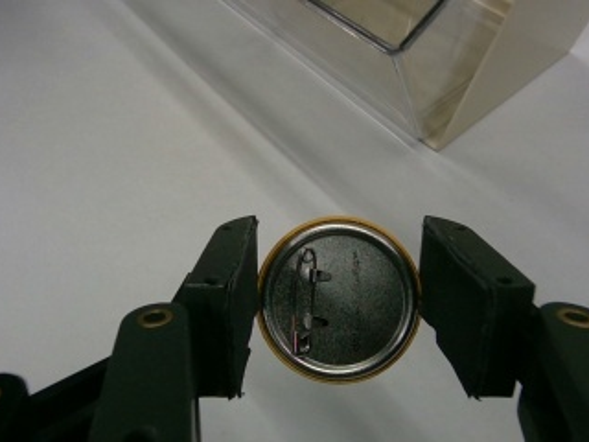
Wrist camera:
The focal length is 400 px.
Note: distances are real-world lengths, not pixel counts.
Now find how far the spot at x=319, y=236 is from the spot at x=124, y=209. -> approximately 0.138 m
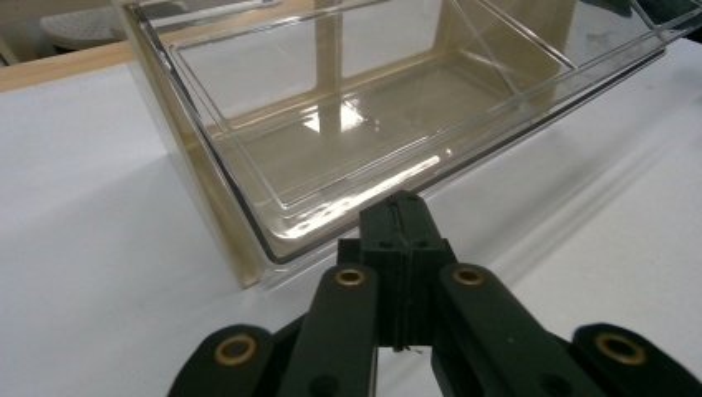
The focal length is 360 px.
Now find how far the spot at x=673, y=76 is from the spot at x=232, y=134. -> approximately 0.413 m
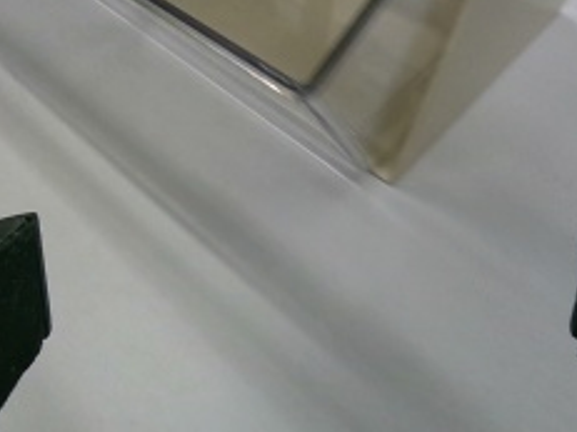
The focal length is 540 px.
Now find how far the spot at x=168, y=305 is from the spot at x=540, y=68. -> approximately 0.176 m
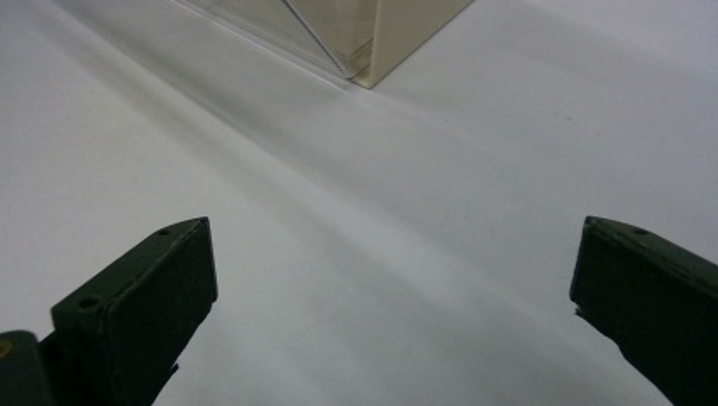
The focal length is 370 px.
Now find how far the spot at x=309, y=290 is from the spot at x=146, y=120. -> approximately 0.131 m
